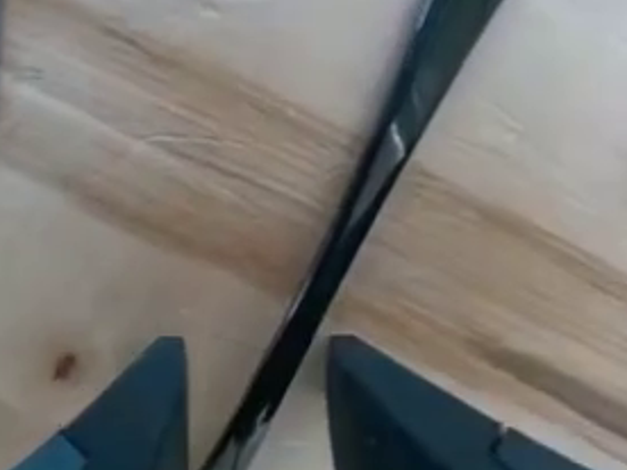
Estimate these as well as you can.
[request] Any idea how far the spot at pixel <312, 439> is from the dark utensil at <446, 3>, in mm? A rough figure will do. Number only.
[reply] 65
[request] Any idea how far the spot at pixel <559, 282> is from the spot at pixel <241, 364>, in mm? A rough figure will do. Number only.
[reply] 48
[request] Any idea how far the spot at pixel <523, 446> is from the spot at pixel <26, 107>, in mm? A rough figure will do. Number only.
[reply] 72
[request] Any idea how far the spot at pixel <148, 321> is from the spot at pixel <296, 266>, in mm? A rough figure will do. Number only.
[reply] 22
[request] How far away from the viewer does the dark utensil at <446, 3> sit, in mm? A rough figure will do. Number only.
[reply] 103
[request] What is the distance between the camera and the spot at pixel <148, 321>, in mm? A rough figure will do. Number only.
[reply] 104
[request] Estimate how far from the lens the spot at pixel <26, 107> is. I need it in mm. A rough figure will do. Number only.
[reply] 95
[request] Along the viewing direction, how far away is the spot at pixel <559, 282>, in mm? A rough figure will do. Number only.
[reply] 114
